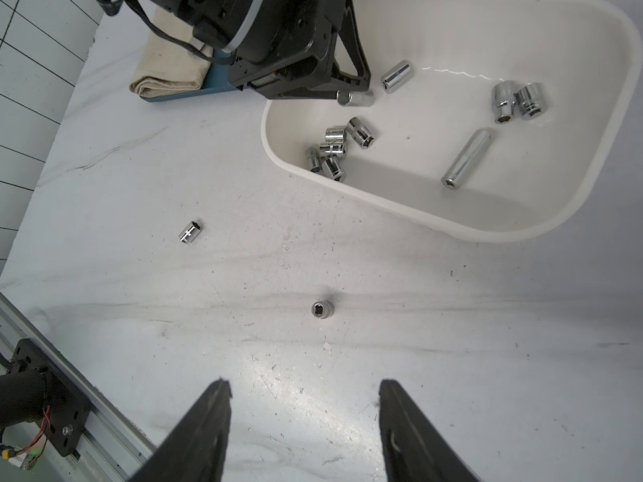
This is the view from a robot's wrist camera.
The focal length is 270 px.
**After a 40 cm push forward along its pointing axis, is the end effector still shy of the steel socket at pixel <359, 129>?
Options: Yes | No**
No

**To center the gripper on the steel socket at pixel <359, 129>, go left or right?
Options: right | left**
right

**Looking at this wrist-camera photo, should the end effector go up or down to be pointed right at the steel socket at pixel <359, 129>?
Options: down | up**
up

